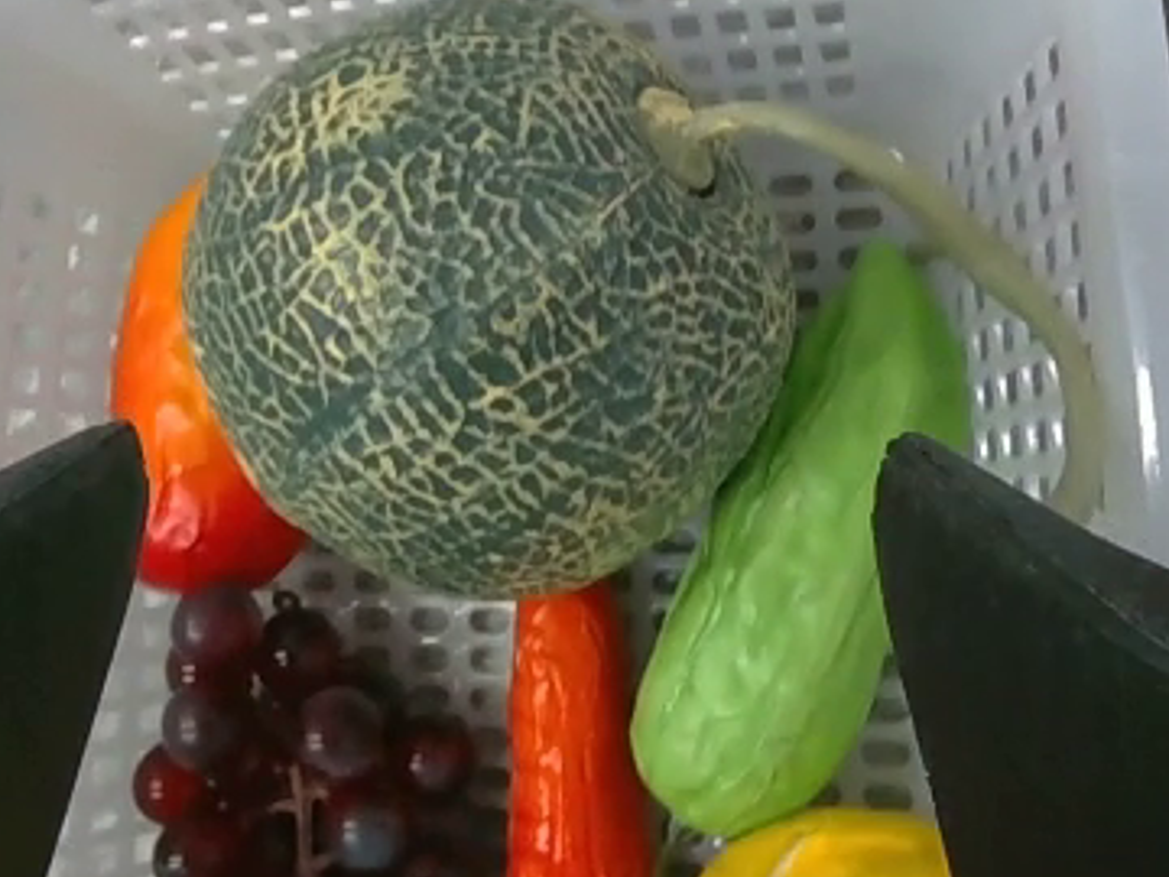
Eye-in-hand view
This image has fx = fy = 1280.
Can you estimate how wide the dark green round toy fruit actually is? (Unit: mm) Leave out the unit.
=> 110
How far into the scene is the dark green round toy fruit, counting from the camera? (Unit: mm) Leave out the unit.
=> 204
